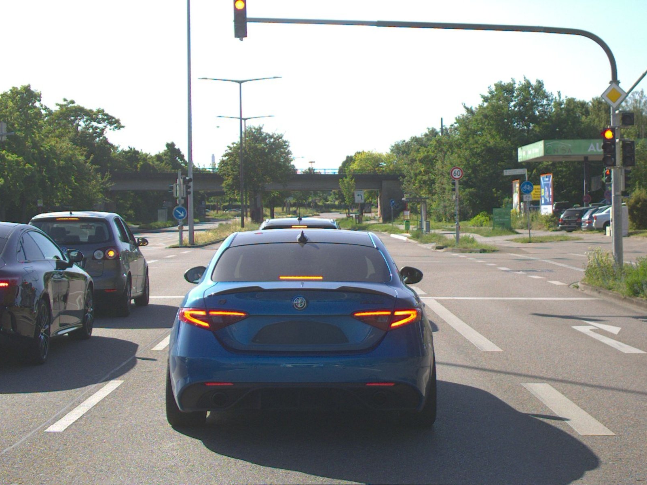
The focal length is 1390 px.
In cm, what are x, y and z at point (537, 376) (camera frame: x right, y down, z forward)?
(206, 128, 1335)

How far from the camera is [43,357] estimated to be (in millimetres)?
13808

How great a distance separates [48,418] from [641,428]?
14.5ft

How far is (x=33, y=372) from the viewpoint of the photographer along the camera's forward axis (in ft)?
44.0

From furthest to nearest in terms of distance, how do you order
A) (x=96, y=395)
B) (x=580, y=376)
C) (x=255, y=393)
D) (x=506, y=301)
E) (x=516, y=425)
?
(x=506, y=301), (x=580, y=376), (x=96, y=395), (x=516, y=425), (x=255, y=393)

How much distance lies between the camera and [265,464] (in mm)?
8527

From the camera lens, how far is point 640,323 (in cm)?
2005

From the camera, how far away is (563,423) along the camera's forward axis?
1031 cm

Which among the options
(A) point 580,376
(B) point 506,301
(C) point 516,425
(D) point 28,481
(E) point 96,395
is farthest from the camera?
(B) point 506,301

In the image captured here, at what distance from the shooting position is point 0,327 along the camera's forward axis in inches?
513

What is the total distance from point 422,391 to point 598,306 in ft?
49.6

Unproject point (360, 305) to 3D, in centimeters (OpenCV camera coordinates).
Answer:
(24, 41, 905)

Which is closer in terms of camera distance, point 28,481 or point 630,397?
point 28,481

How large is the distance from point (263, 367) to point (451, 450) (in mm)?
1390

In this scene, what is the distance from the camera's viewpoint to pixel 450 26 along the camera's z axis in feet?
95.1

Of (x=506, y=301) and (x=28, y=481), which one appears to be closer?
(x=28, y=481)

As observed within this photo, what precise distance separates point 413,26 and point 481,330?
39.1 ft

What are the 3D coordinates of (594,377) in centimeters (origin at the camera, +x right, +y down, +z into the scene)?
(261, 130, 1334)

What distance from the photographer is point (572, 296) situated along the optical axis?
25756mm

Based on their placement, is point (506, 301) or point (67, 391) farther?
point (506, 301)

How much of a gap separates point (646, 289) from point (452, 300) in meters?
3.38

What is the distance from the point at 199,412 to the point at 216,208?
5641cm

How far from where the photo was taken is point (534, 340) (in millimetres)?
17302
